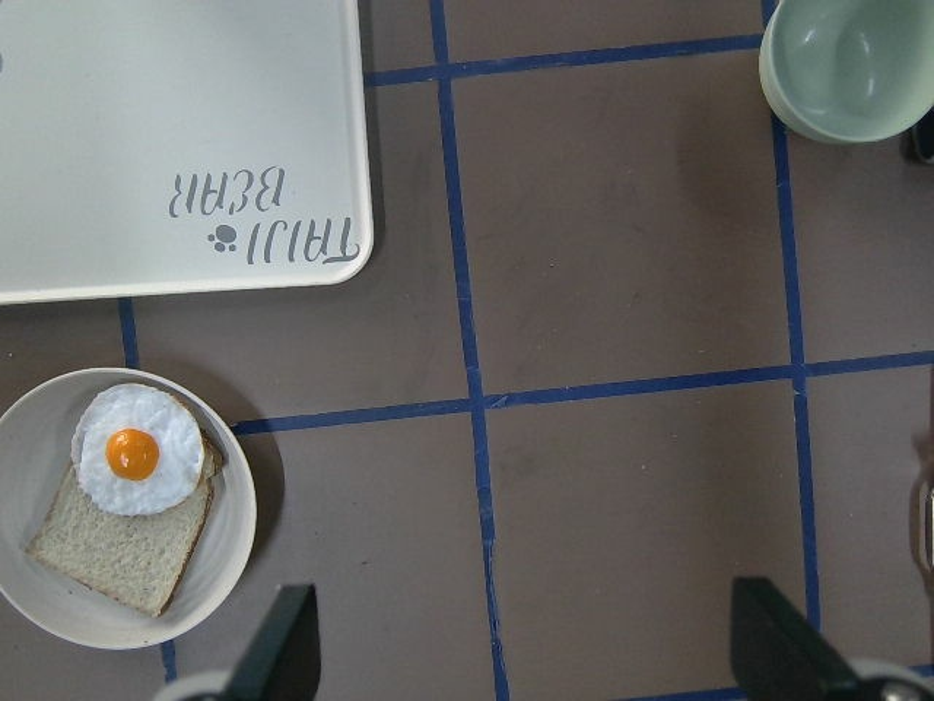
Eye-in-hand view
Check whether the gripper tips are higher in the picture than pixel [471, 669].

Yes.

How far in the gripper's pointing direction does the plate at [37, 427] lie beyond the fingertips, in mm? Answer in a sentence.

Looking down the gripper's axis, the fingertips are behind the plate at [37, 427] by 315 mm.

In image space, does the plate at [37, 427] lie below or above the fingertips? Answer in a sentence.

The plate at [37, 427] appears above the fingertips in the photo.

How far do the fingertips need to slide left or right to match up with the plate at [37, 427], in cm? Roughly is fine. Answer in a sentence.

Centering the tool tip on the plate at [37, 427] calls for a sideways translation of 32 cm to the left.

